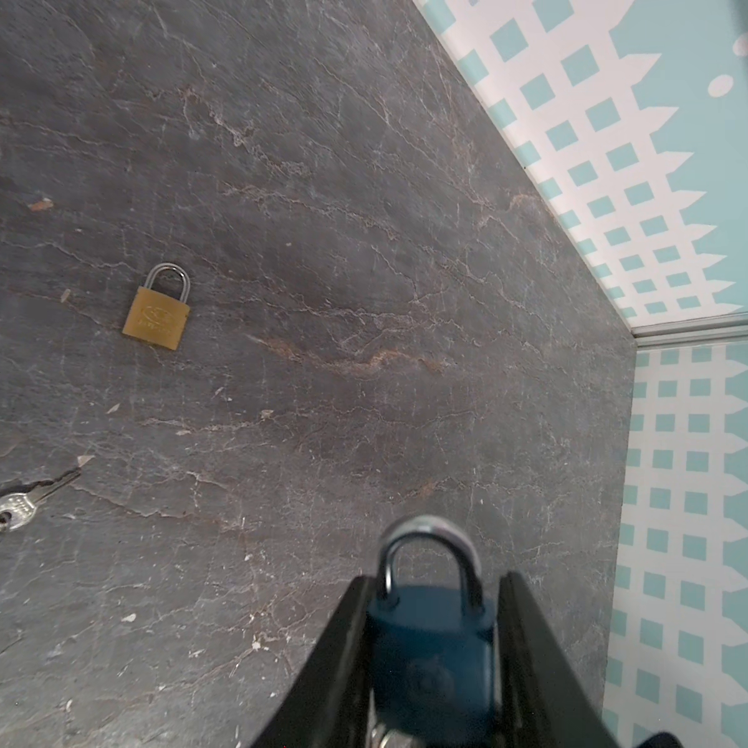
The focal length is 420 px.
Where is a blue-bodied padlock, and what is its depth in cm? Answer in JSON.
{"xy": [432, 624], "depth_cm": 8.0}
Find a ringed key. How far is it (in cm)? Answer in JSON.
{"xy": [12, 510], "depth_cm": 17.8}
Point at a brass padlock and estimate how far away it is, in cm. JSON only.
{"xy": [158, 315], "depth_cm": 21.4}
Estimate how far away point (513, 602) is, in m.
0.082
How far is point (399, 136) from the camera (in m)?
0.362
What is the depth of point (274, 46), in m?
0.283
